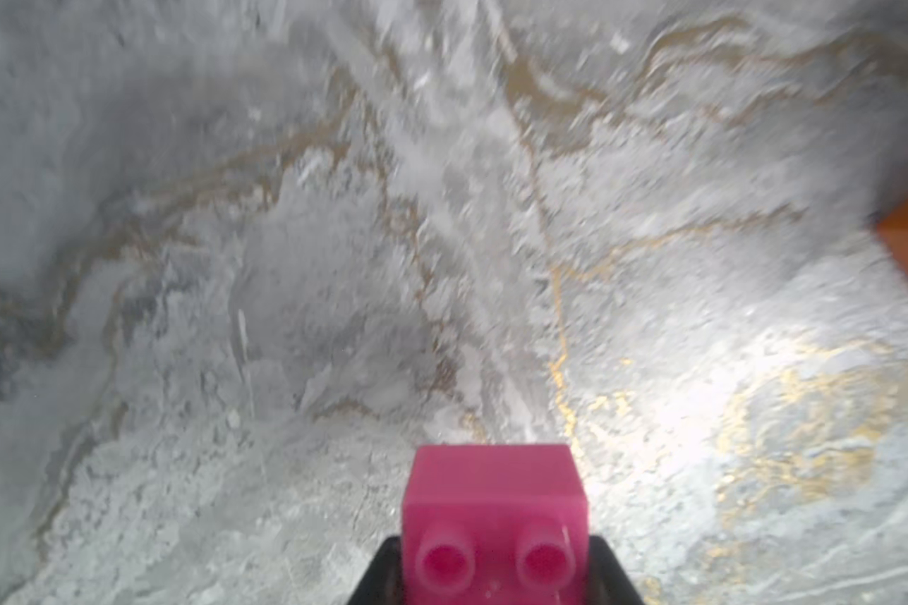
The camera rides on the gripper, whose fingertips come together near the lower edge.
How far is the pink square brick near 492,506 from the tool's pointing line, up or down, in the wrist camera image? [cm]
2.3 centimetres up.
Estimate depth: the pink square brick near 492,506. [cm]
7.9 centimetres.
